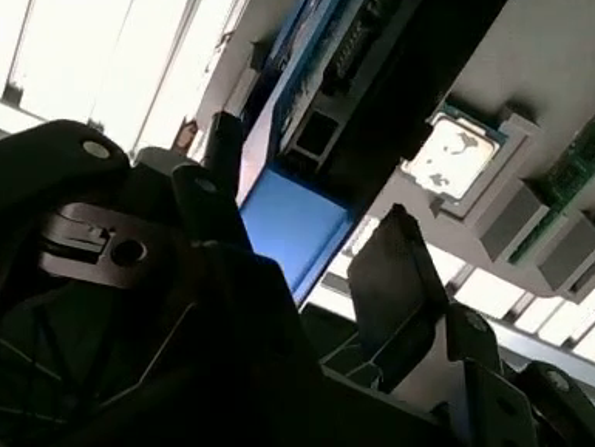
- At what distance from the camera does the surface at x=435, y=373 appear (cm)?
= 10.9
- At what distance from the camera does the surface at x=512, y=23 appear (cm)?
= 25.4
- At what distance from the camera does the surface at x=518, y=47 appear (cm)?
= 25.9
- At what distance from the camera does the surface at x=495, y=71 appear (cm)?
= 26.3
